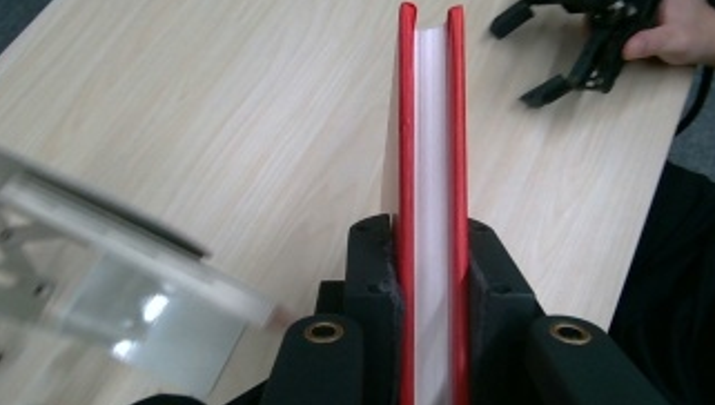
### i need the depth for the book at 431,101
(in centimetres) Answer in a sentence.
That's 9.6 cm.

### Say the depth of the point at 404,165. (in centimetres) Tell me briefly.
Close to 9.1 cm.

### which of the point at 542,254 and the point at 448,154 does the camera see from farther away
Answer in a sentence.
I'd go with the point at 542,254.

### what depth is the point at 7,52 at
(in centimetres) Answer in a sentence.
The camera is 47.8 cm from the point at 7,52.

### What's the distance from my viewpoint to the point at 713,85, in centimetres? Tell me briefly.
120.8 cm.

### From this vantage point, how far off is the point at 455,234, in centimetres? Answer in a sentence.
The point at 455,234 sits about 8.8 cm away.

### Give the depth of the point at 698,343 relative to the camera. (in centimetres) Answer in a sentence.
It's about 42.7 cm away.

